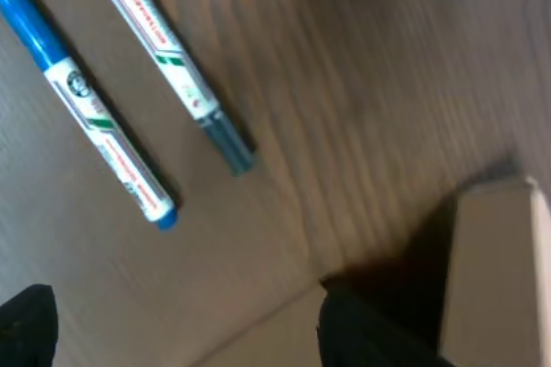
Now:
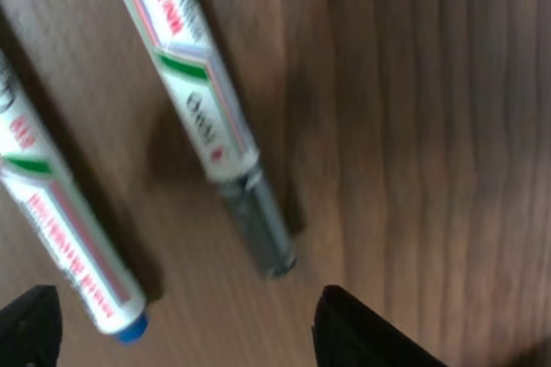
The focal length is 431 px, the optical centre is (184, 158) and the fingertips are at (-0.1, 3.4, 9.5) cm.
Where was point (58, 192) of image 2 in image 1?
[118, 136]
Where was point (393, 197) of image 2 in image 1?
[303, 117]
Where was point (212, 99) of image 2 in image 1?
[187, 74]
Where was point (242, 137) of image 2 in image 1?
[207, 92]
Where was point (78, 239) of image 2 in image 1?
[132, 162]
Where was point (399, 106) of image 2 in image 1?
[291, 65]
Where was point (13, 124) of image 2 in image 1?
[92, 102]
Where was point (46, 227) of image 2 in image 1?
[115, 156]
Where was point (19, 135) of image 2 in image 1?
[95, 107]
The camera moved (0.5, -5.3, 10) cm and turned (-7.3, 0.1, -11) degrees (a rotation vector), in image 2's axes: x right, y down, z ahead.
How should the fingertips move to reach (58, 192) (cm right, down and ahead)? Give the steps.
Same point in image 1: (118, 136)
Lens distortion: small
Corrected for the turn = (118, 136) rotated by (7.3, -0.1, 11) degrees = (127, 68)
Parallax in y = 68 - 192 = -124 px
Pixels from centre = 68 - 158 = -90 px
Depth = (focal length * move down - pixels from centre * move ahead) / parallax = (431 * (-5.3) - (-90) * 10) / (-124) = (-2284.3 - (-900)) / (-124) = -1384.3 / (-124) = 11.2 cm
Right of the camera = (x - centre x) * depth / focal length = (58 - 184) * 11.2 / 431 = -3.3 cm
Down from the camera = (y - centre y) * depth / focal length = (192 - 158) * 11.2 / 431 = 0.9 cm
Offset = (right, down, depth) - fingertips = (-3.3, 0.9, 11.2) - (-0.1, 3.4, 9.5) = (-3.2, -2.5, 1.7) cm
Is that point where the fingertips would close? no
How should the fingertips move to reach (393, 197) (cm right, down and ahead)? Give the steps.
Same point in image 1: (303, 117)
Lens distortion: small
Corrected for the turn = (303, 117) rotated by (7.3, -0.1, 11) degrees = (315, 85)
Parallax in y = 85 - 197 = -112 px
Pixels from centre = 85 - 158 = -73 px
Depth = (focal length * move down - pixels from centre * move ahead) / parallax = (431 * (-5.3) - (-73) * 10) / (-112) = (-2284.3 - (-730)) / (-112) = -1554.3 / (-112) = 13.9 cm
Right of the camera = (x - centre x) * depth / focal length = (393 - 184) * 13.9 / 431 = 6.7 cm
Down from the camera = (y - centre y) * depth / focal length = (197 - 158) * 13.9 / 431 = 1.3 cm
Offset = (right, down, depth) - fingertips = (6.7, 1.3, 13.9) - (-0.1, 3.4, 9.5) = (6.8, -2.1, 4.4) cm
Is that point where the fingertips would close? no
